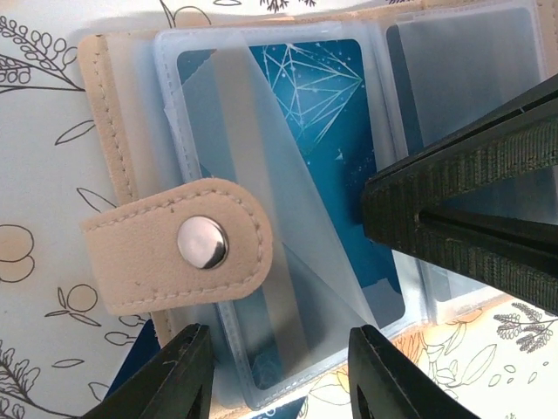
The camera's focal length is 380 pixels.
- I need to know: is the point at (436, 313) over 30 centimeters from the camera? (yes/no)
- No
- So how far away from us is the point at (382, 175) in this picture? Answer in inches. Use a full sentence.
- In camera coordinates, the point at (382, 175) has a depth of 4.1 inches.
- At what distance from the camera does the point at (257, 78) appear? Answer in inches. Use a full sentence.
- The camera is separated from the point at (257, 78) by 3.7 inches.
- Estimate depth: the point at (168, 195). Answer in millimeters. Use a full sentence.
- Along the camera's viewing axis, the point at (168, 195) is 68 millimeters out.
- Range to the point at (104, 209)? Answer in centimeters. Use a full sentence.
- The point at (104, 209) lies at roughly 9.3 centimeters from the camera.
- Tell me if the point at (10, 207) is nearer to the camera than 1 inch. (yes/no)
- No
